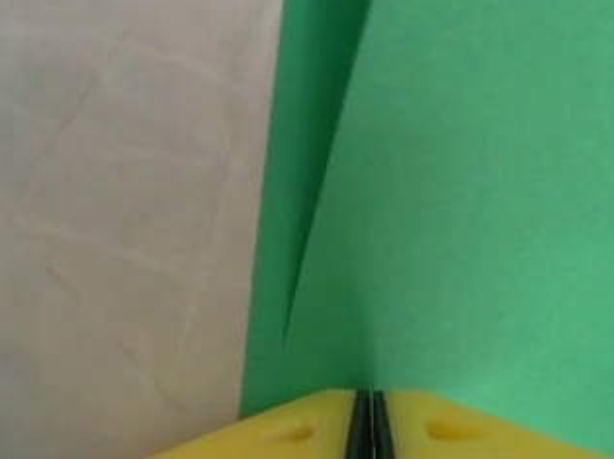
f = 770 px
Q: Give me the direct distance from pixel (483, 180) to pixel (472, 403). Measure in centimetres.
A: 3.2 cm
Q: For pixel (591, 258) and pixel (94, 299), how much farther from the camera is the first? Measure in centimetres.
A: 3.4 cm
Q: distance pixel (476, 262) and pixel (505, 106)
Measure in centimetres.
A: 2.0 cm
Q: Camera distance of pixel (476, 262)? Measure in centimetres.
A: 9.6 cm
Q: What's the distance to pixel (472, 403) from the camera position? Measure in centimetres.
A: 10.6 cm
Q: please estimate depth for pixel (221, 280)
Measure in centimetres.
A: 7.9 cm
Q: From where this photo was taken, how far away is pixel (505, 106)? Measure in centimetres.
A: 8.9 cm
Q: Is pixel (483, 180) nearer than 5 cm to the camera or not? Return a boolean.
A: false
